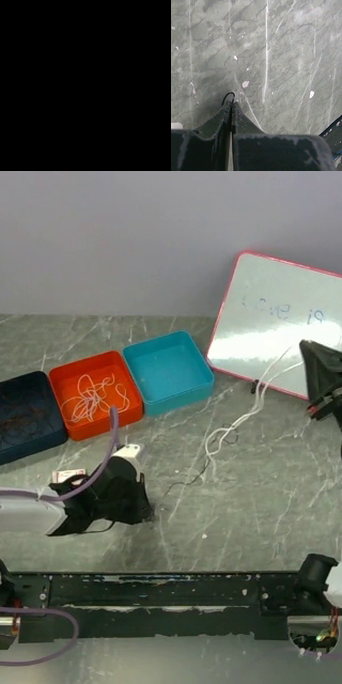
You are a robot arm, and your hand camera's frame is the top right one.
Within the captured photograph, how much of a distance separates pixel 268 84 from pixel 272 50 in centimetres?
3.8

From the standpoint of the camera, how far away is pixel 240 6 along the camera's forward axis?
14.0cm

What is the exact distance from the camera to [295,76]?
195 mm

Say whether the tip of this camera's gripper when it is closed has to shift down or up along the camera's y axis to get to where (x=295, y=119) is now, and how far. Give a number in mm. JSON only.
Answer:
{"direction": "down", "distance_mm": 26}

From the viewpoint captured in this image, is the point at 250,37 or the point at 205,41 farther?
the point at 250,37

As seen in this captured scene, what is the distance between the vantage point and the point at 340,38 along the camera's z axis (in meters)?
0.232

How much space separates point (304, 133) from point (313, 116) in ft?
0.090

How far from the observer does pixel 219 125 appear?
87 mm

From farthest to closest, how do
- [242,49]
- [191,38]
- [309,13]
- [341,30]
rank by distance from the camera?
[341,30] → [309,13] → [242,49] → [191,38]

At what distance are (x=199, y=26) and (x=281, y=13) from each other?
90mm

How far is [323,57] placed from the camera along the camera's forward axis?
0.717 ft

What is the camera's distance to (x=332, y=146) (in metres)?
0.273

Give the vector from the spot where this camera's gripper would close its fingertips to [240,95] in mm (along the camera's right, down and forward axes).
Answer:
(7, -8, 9)

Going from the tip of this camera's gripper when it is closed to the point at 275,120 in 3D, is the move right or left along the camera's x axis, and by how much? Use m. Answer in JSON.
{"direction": "right", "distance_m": 0.046}

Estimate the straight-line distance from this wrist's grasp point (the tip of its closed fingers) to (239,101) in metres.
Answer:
0.011

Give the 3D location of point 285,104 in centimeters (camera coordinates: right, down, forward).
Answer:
(3.6, 2.4, 19.5)

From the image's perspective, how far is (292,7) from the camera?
0.572ft

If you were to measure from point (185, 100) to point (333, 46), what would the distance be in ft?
0.675

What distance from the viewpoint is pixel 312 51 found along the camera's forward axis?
20.5cm

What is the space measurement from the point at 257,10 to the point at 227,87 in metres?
0.080

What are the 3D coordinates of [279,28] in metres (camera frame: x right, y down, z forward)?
(0.024, -0.061, 0.169)

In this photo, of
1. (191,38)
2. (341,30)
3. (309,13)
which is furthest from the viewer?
(341,30)

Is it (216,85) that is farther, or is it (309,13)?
(309,13)

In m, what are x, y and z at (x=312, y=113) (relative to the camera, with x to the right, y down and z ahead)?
(0.079, 0.039, 0.228)

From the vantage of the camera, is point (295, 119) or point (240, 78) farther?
point (295, 119)

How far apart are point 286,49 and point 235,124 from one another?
12.0 cm

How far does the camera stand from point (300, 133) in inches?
8.68
